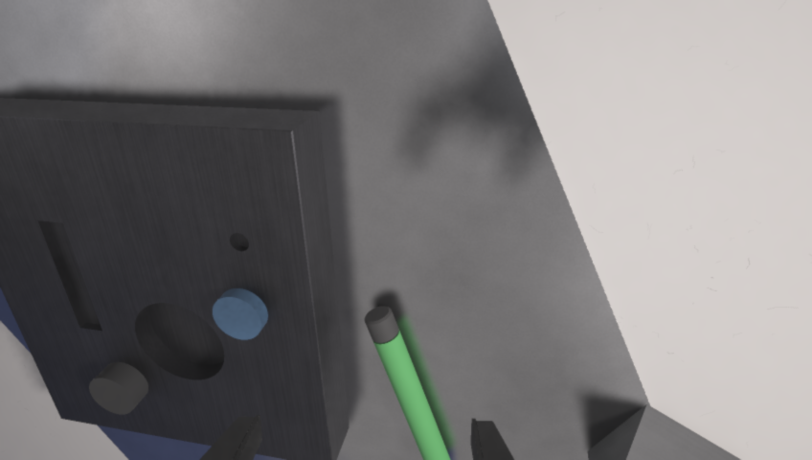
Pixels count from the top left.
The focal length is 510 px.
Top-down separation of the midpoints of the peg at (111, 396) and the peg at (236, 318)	9.9 cm
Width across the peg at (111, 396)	2.6 cm
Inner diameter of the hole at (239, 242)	0.9 cm
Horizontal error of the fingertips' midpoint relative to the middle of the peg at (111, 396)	18.0 cm
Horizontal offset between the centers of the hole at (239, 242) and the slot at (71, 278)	10.0 cm
